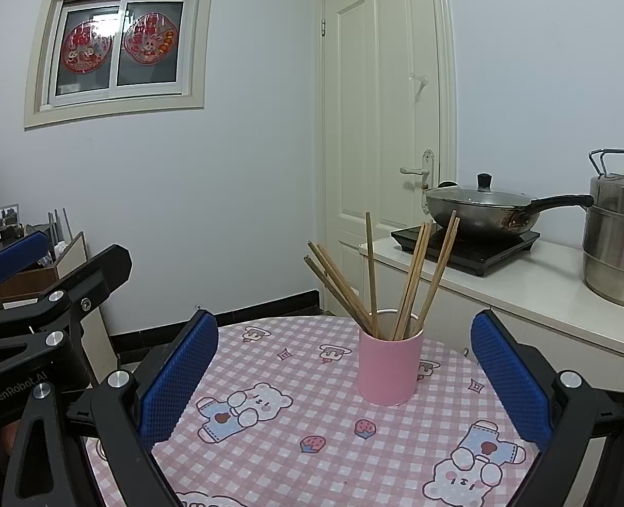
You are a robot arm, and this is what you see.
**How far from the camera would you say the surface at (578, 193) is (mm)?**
It's roughly 672 mm from the lens.

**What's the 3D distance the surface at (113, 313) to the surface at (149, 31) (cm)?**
Close to 156.7 cm.

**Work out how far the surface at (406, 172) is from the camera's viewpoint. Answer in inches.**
I'd estimate 47.6 in.

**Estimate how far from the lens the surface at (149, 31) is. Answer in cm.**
About 127.7 cm from the camera.

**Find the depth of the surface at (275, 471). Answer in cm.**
It's 29.0 cm away.

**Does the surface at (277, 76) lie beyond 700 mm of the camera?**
yes

